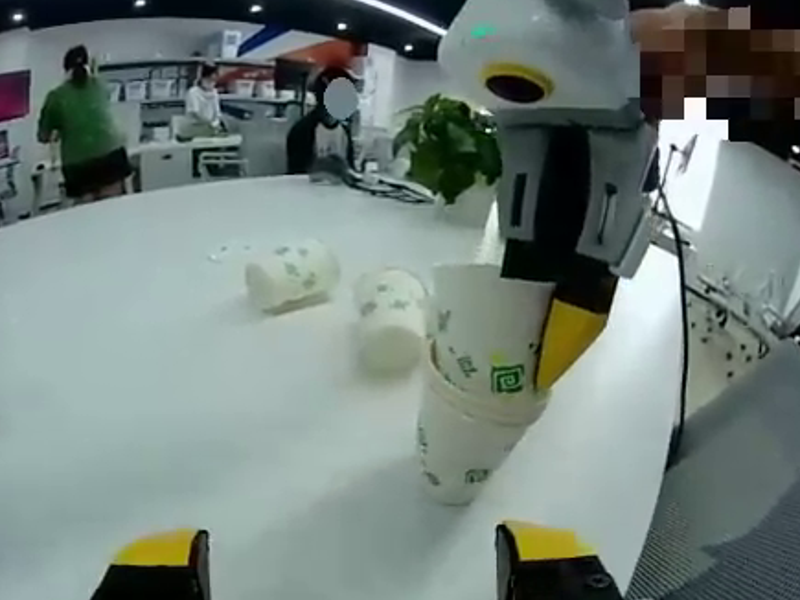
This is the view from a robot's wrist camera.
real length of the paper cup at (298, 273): 101 millimeters.
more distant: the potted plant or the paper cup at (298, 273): The potted plant.
